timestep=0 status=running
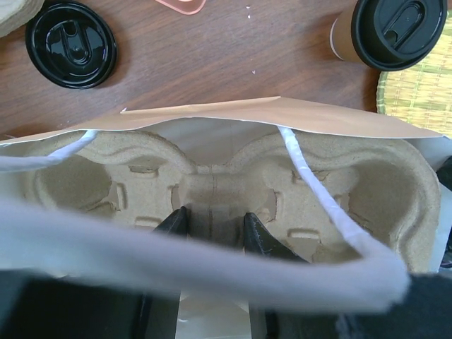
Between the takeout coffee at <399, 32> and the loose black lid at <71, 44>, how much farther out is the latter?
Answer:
5.4 centimeters.
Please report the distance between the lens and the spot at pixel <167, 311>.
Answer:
9.5 centimeters.
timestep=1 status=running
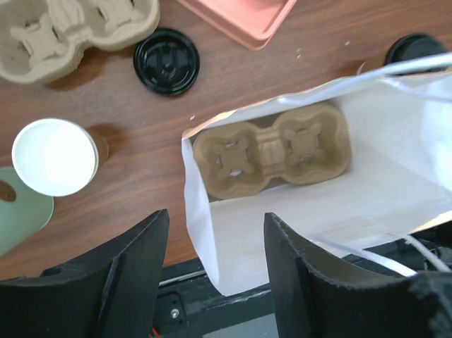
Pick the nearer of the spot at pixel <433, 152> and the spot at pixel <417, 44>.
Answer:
The spot at pixel <433, 152>.
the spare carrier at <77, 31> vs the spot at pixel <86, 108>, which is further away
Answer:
The spot at pixel <86, 108>.
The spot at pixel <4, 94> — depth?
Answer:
38.3 centimeters.
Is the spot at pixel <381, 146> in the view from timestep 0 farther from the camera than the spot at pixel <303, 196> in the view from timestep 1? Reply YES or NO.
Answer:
NO.
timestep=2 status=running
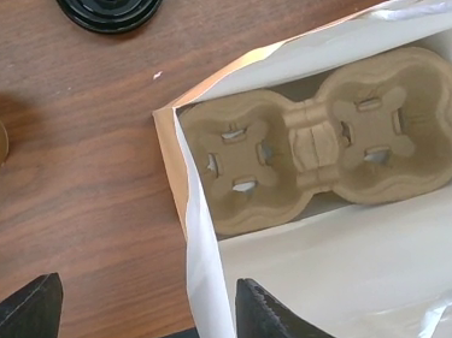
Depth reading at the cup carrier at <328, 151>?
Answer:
36.6 centimeters.
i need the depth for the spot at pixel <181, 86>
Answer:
40.0 centimeters.
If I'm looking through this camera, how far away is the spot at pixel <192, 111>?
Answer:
39.9 centimeters.
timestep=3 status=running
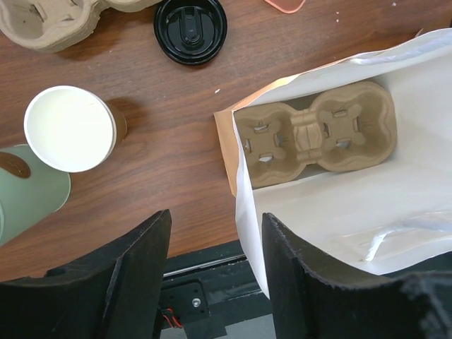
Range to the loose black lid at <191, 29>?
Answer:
35.0 centimeters.
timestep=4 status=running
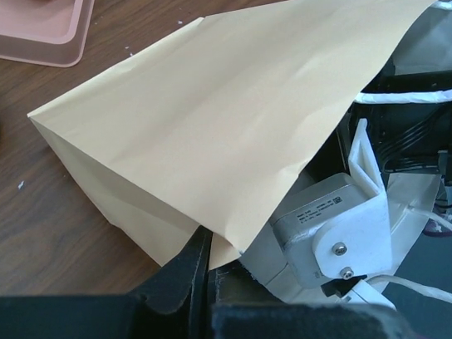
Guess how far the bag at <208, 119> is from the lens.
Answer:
15.7 centimeters.
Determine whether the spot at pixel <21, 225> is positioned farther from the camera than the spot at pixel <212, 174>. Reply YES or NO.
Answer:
YES.
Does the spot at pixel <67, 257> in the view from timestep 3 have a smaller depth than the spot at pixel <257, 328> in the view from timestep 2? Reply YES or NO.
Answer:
NO.
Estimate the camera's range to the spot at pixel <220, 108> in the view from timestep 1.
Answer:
42.9 centimeters.
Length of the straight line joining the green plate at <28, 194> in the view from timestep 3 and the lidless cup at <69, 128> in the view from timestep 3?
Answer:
9.4 centimeters.
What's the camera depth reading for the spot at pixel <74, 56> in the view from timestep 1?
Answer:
33.2 centimeters.
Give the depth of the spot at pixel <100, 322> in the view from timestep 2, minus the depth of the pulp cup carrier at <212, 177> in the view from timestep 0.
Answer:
27.6 centimeters.
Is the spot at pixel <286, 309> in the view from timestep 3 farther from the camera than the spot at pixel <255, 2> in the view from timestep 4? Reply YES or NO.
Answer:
NO.
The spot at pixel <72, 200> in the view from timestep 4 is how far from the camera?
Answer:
33.6 centimeters.
